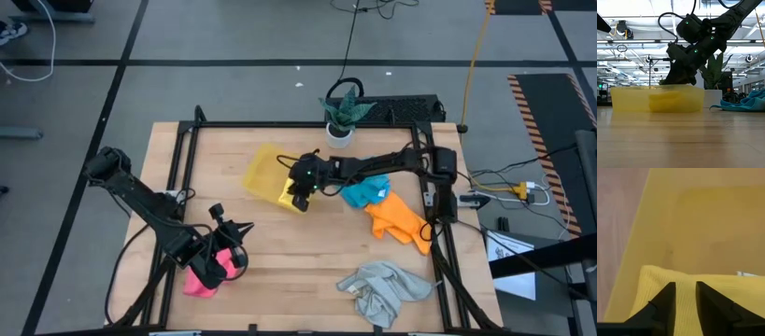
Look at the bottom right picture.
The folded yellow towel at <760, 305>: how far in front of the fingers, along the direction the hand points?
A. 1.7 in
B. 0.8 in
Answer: B
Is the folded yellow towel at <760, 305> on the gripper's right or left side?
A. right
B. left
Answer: A
